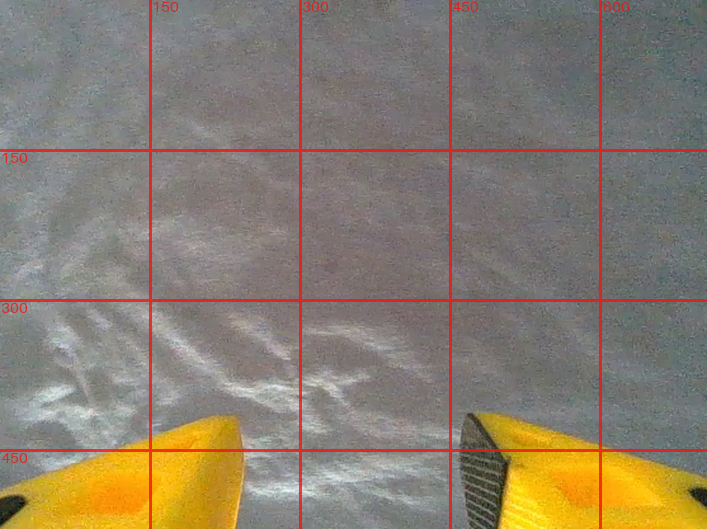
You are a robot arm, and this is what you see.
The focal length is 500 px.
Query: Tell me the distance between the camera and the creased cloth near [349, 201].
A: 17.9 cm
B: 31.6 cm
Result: A: 17.9 cm
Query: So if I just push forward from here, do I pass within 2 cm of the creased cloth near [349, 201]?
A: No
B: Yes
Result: B: Yes
